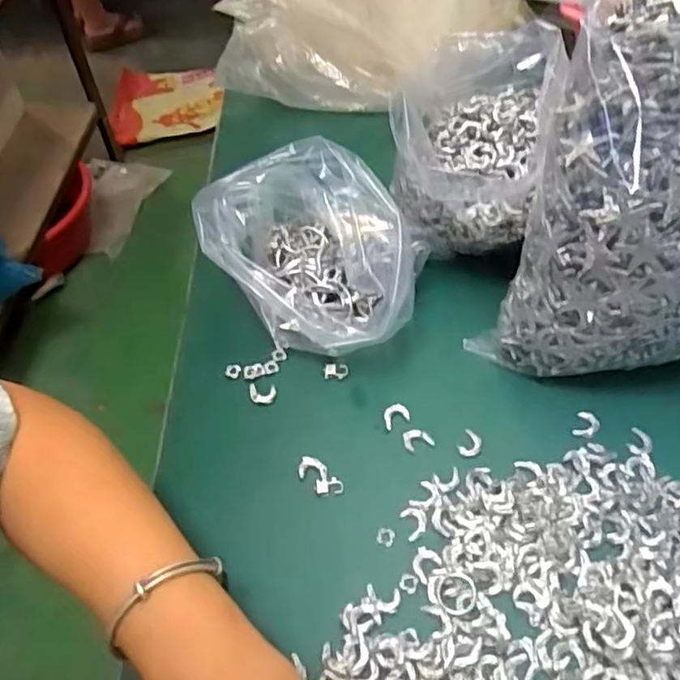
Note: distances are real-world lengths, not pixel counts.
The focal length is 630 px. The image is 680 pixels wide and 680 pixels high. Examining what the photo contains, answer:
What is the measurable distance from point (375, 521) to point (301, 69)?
18.10 inches

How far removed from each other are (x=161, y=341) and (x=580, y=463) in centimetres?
100.6

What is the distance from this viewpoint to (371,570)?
0.362 meters

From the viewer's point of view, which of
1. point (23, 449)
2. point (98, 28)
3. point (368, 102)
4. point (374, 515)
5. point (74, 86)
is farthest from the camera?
point (98, 28)

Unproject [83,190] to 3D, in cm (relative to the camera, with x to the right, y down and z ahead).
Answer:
(-62.3, -36.4, 151.6)

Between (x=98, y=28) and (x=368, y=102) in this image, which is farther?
(x=98, y=28)

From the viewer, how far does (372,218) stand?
46.7 centimetres

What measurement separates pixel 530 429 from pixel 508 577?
0.326 ft

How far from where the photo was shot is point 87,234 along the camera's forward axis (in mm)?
1558

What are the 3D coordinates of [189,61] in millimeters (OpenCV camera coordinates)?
(-507, -939, 2083)

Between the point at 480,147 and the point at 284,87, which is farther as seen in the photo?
the point at 284,87

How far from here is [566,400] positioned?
0.430m

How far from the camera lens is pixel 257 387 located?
1.442 ft

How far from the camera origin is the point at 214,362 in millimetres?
462

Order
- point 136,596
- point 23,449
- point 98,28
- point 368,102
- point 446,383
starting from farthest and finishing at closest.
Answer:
point 98,28 → point 368,102 → point 446,383 → point 23,449 → point 136,596

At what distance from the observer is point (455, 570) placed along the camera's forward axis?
1.169 feet

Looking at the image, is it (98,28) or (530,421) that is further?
(98,28)

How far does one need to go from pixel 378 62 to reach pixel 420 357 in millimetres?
352

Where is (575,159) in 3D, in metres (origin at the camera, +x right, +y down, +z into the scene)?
(0.129, -0.100, 0.347)

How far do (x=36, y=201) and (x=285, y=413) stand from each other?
1.314 m

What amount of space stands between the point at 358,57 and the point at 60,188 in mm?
1099

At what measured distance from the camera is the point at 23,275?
46.19 inches

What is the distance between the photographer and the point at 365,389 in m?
0.443
